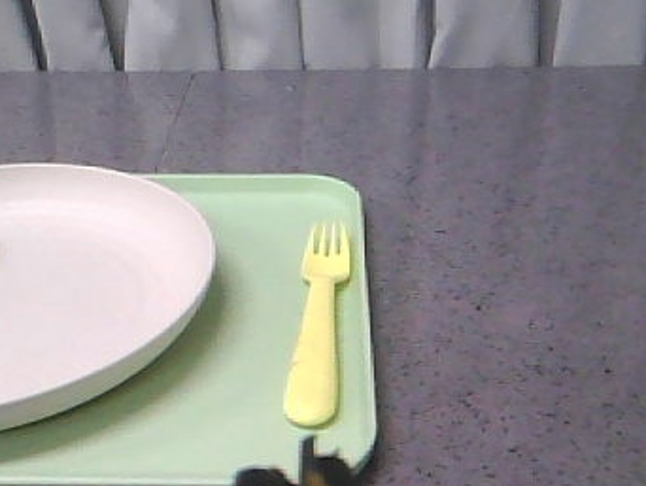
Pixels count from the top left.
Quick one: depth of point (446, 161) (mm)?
619 mm.
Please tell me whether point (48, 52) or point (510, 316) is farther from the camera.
Point (48, 52).
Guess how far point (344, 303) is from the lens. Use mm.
460 mm.
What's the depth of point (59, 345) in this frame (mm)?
427 mm.
